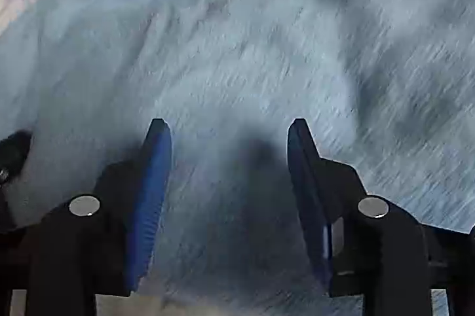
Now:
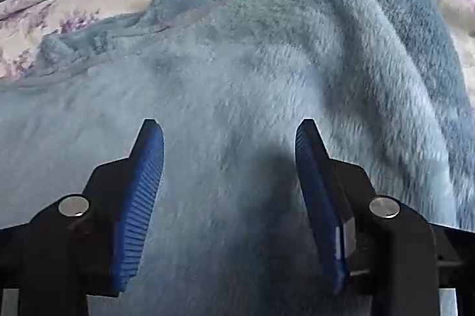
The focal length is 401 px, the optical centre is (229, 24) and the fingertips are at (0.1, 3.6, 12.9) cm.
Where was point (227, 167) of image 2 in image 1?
[431, 111]
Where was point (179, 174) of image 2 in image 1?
[376, 110]
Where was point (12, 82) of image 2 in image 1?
out of view
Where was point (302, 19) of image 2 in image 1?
out of view
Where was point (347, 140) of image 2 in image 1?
out of view
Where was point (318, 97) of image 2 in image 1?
out of view
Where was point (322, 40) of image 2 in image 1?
out of view
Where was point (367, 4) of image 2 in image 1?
out of view
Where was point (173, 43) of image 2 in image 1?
out of view
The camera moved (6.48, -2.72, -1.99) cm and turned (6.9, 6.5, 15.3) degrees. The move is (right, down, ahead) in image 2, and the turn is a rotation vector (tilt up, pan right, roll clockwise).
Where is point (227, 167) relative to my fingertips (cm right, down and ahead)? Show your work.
In image 1: (431, 111)
Lens distortion: too large to triangulate
Depth ~ 14.4 cm
Right of the camera ~ -0.1 cm
Down from the camera ~ 5.4 cm
From the fingertips = (right, down, depth) - fingertips = (-0.1, 5.4, 14.4) - (0.1, 3.6, 12.9) = (-0.2, 1.8, 1.5) cm
If I closed now, would that point be between the fingertips? no
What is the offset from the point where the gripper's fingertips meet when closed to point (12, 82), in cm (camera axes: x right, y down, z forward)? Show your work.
In image 1: out of view, so can't triangulate
Depth ~ 28.4 cm
Right of the camera ~ -17.4 cm
Down from the camera ~ 4.6 cm
From the fingertips = (right, down, depth) - fingertips = (-17.4, 4.6, 28.4) - (0.1, 3.6, 12.9) = (-17.5, 1.0, 15.5) cm
If I closed now, would that point be between the fingertips? no
